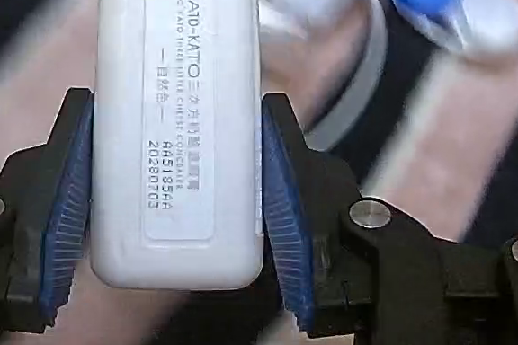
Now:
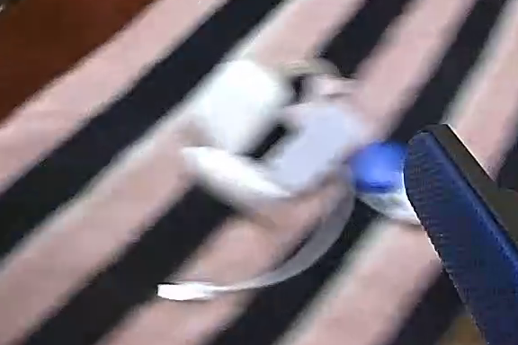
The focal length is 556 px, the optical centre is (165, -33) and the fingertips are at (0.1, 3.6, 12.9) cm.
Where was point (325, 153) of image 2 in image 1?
out of view
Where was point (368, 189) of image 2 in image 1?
[418, 8]
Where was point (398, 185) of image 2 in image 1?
[457, 0]
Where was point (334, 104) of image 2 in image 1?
out of view
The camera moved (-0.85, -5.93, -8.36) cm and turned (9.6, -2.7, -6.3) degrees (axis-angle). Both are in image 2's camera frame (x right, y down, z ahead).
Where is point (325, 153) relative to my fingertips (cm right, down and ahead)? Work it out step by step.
In image 1: out of view, so can't triangulate
Depth ~ 27.5 cm
Right of the camera ~ 8.5 cm
Down from the camera ~ 9.9 cm
Offset = (right, down, depth) - fingertips = (8.5, 9.9, 27.5) - (0.1, 3.6, 12.9) = (8.4, 6.3, 14.6) cm
Between the fingers? no
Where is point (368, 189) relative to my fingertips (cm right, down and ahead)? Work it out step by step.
In image 1: (418, 8)
Lens distortion: too large to triangulate
Depth ~ 26.9 cm
Right of the camera ~ 10.9 cm
Down from the camera ~ 12.0 cm
Offset = (right, down, depth) - fingertips = (10.9, 12.0, 26.9) - (0.1, 3.6, 12.9) = (10.8, 8.4, 14.0) cm
Between the fingers? no
